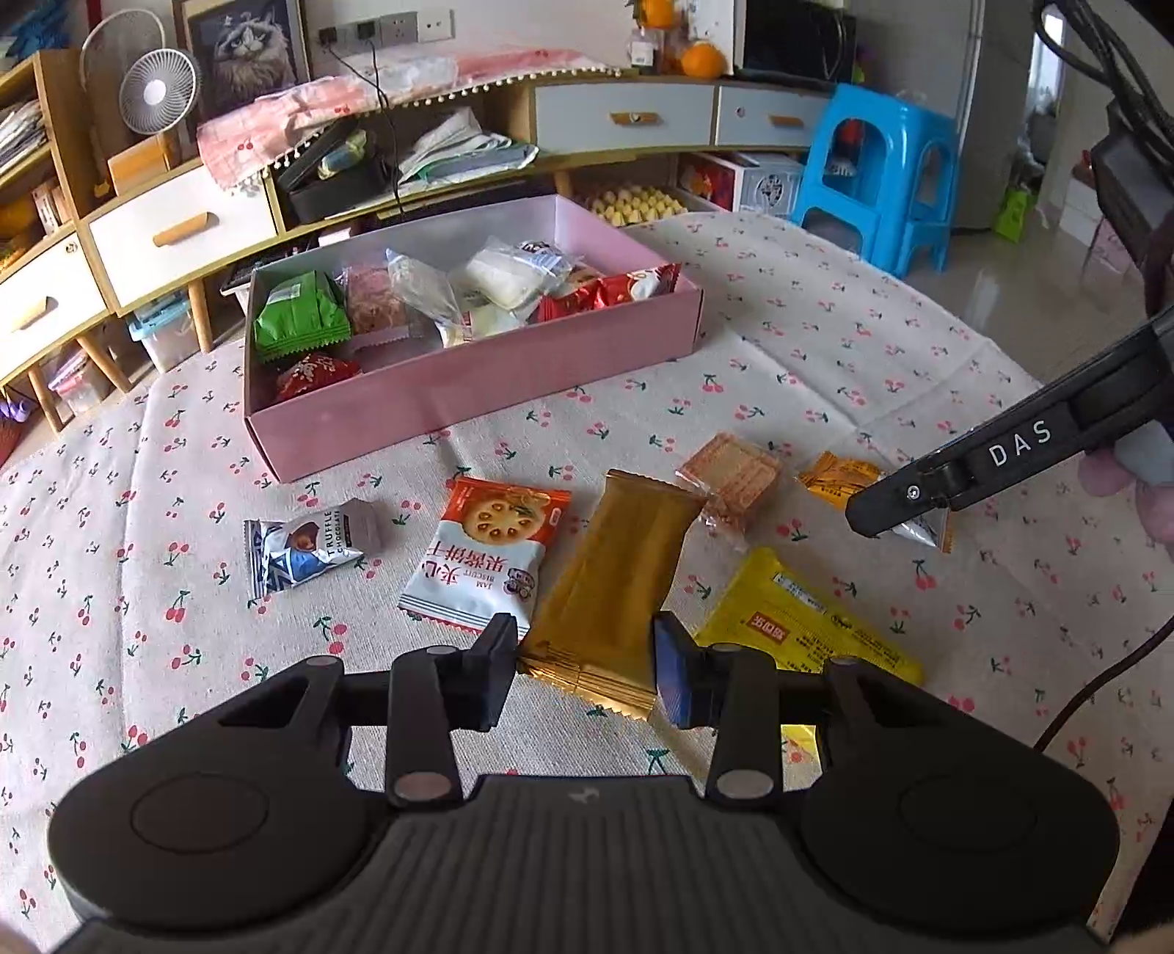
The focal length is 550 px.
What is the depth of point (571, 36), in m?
0.98
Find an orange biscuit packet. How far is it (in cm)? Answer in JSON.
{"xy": [483, 558], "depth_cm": 20.2}
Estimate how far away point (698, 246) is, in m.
0.42
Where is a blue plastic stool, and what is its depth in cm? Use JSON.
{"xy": [894, 227], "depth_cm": 101.4}
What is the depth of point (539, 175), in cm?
102.9
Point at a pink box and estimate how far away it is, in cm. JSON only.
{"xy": [368, 412], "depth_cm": 24.0}
